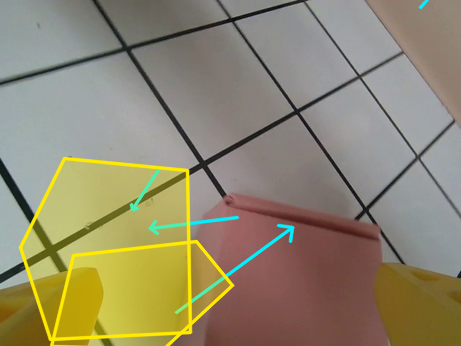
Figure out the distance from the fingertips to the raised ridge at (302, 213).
That's about 7.9 centimetres.
